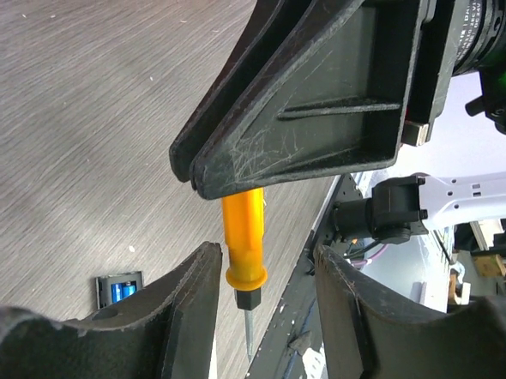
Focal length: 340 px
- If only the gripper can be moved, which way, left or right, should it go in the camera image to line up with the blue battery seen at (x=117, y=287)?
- left
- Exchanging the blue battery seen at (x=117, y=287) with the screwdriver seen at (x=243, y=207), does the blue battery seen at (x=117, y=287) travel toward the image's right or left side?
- right
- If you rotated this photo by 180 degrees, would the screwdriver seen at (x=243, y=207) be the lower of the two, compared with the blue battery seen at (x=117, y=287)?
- yes
